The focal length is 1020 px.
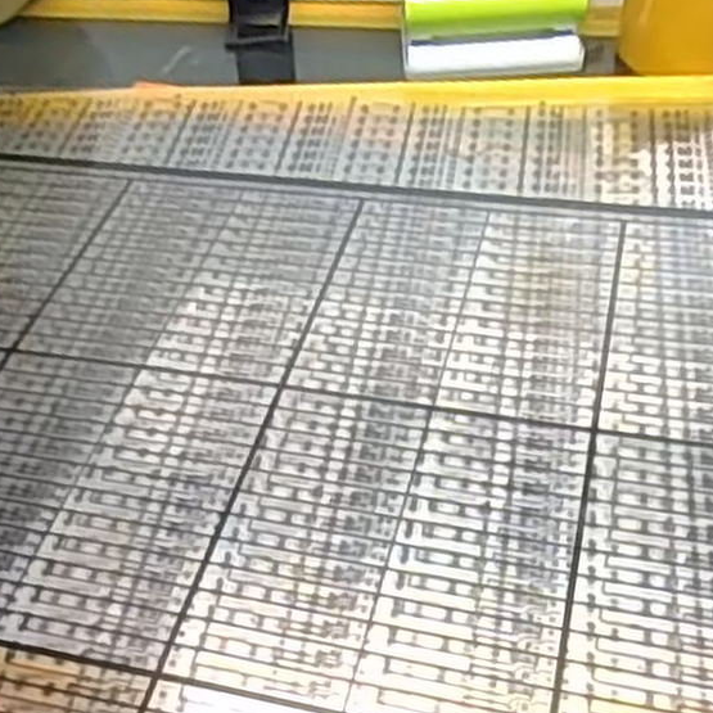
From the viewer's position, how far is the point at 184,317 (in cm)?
44.9

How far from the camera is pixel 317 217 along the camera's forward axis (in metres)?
0.50

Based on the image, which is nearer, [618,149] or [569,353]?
[569,353]

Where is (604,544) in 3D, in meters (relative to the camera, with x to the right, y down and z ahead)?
(0.084, 0.064, 0.344)

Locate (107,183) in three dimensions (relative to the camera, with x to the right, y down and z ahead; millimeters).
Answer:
(-130, -88, 539)

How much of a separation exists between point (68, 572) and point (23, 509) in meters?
0.04

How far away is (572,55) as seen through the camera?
60.7cm

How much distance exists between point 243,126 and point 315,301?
0.527ft

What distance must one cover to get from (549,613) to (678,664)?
0.04 m

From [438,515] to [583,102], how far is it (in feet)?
0.97

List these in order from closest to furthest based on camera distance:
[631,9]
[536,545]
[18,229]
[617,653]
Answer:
[617,653], [536,545], [18,229], [631,9]

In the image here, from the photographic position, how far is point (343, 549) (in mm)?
347

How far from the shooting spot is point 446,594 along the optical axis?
33.1 cm

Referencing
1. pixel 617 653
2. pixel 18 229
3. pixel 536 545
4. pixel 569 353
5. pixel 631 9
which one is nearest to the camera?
pixel 617 653

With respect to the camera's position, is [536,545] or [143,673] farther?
[536,545]

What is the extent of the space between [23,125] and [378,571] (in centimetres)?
37.6

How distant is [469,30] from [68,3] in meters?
0.28

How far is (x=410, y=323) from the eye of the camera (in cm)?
43.9

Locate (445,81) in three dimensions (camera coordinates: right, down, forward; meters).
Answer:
(0.049, -0.152, 0.602)

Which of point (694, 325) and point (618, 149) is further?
point (618, 149)

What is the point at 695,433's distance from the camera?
1.253ft

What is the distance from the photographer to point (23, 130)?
585 millimetres

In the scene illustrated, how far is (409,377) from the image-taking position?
16.27 inches
